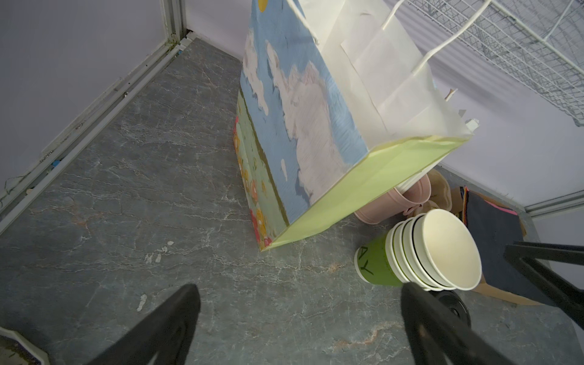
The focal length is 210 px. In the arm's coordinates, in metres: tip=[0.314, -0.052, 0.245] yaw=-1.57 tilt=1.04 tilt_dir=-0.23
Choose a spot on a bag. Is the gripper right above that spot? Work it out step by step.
Bag: at (333, 134)
Spot straight below the gripper: (231, 305)
Gap right in the image ≈ 0.016 m
Gap up in the image ≈ 0.078 m
Image right, in the arm's axes = (cos(yaw), sin(yaw)) = (cos(-1.57), sin(-1.57)) = (0.001, -1.000)
Image up, in the arm's axes = (-sin(yaw), cos(yaw)) = (1.000, 0.001)
Move = gap right · image right + gap up · image up = 0.016 · (0.001, -1.000) + 0.078 · (1.000, 0.001) = (0.078, -0.016) m
Goal = tip + move = (0.314, -0.052) + (0.078, -0.016) = (0.392, -0.068) m
Length of the move = √(0.078² + (-0.016)²) = 0.080 m
Lined up (within 0.02 m)? 0.080 ≥ 0.02, so no
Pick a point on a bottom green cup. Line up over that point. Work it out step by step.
Bottom green cup: at (372, 264)
Spot straight below the gripper: (231, 305)
Gap right in the image ≈ 0.201 m
Gap up in the image ≈ 0.052 m
Image right, in the arm's axes = (cos(yaw), sin(yaw)) = (cos(-1.57), sin(-1.57)) = (0.001, -1.000)
Image up, in the arm's axes = (-sin(yaw), cos(yaw)) = (1.000, 0.001)
Move = gap right · image right + gap up · image up = 0.201 · (0.001, -1.000) + 0.052 · (1.000, 0.001) = (0.052, -0.201) m
Goal = tip + move = (0.314, -0.052) + (0.052, -0.201) = (0.366, -0.253) m
Length of the move = √(0.052² + (-0.201)²) = 0.208 m
Lined up to begin with (within 0.02 m)? 0.208 ≥ 0.02, so no
